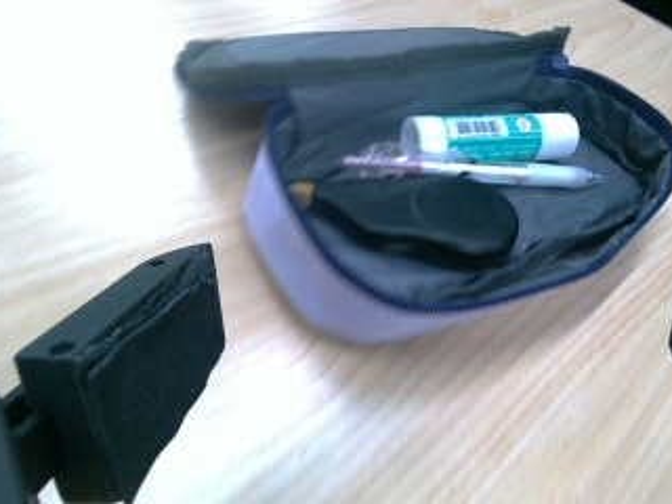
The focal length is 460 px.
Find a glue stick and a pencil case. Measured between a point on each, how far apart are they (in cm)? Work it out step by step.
Glue stick: pixel (511, 137), depth ≈ 23.4 cm
Pencil case: pixel (341, 82), depth ≈ 21.2 cm
Gap across the image ≈ 8.7 cm
Depth gap = 23.4 - 21.2 = 2.2 cm
Straight-line distance = √(gap across the image² + depth gap²) = √(8.7² + 2.2²) = 9.0 cm
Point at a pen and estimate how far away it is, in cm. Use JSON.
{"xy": [515, 173], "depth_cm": 23.8}
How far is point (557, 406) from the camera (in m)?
0.176
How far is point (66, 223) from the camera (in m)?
0.180
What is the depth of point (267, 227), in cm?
17.3
